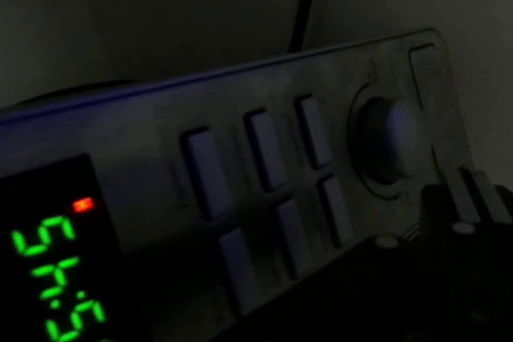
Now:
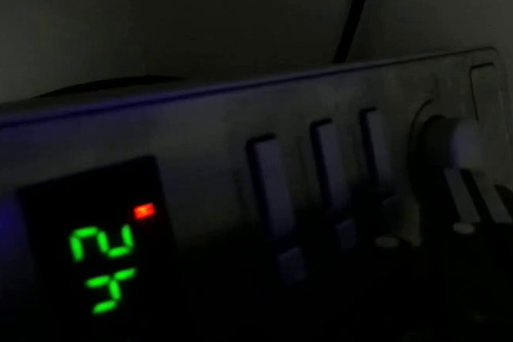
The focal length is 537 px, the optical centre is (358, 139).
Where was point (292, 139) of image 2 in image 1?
[226, 129]
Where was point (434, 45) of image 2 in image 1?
[382, 29]
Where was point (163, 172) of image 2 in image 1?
[98, 168]
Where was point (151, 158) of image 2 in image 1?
[86, 156]
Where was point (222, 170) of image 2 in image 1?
[157, 163]
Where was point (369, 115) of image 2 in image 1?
[305, 102]
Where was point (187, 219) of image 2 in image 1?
[126, 209]
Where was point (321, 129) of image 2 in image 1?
[255, 119]
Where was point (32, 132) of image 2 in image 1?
out of view
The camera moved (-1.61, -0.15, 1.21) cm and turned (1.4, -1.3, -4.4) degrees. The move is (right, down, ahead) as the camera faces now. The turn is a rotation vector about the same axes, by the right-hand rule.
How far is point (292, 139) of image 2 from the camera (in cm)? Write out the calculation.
Match in image 1: (226, 129)
Lens distortion: small
With the camera's turn undone = (226, 129) rotated by (-1.4, 1.3, 4.4) degrees = (240, 133)
Disparity in x = 240 − 292 = -52 px
Pixels from centre = 240 − 358 = -118 px
Depth = (focal length × move right − pixels from centre × move ahead) ÷ disparity = (537 × (-1.61) − (-118) × 1.21) ÷ (-52) = (-864.57 − (-142.78)) ÷ (-52) = -721.79 ÷ (-52) = 13.9 cm
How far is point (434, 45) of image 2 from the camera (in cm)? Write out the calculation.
Match in image 1: (382, 29)
Lens distortion: small
With the camera's turn undone = (382, 29) rotated by (-1.4, 1.3, 4.4) degrees = (402, 45)
Disparity in x = 402 − 434 = -32 px
Pixels from centre = 402 − 358 = 44 px
Depth = (focal length × move right − pixels from centre × move ahead) ÷ disparity = (537 × (-1.61) − 44 × 1.21) ÷ (-32) = (-864.57 − 53.24) ÷ (-32) = -917.81 ÷ (-32) = 28.7 cm
